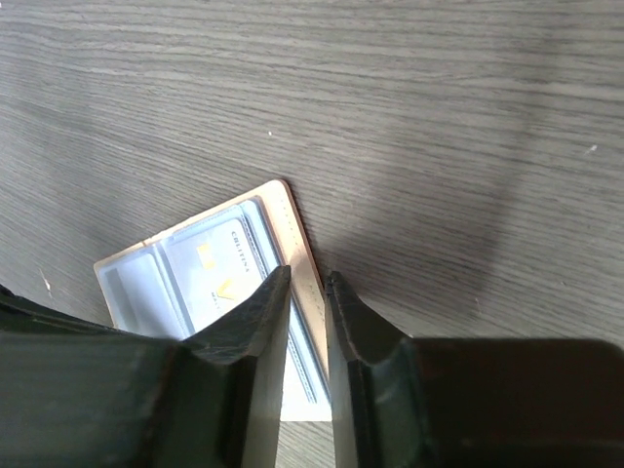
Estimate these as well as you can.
Q: Could you estimate how far the spot at (349, 189) is from the camera?
A: 8.0 cm B: 13.9 cm
A: B
Q: Given the spot at (341, 93) and the spot at (135, 160), return the one farther from the camera.
A: the spot at (341, 93) B: the spot at (135, 160)
A: B
Q: Which is closer: the spot at (385, 297), the spot at (466, 134)?
A: the spot at (466, 134) B: the spot at (385, 297)
A: A
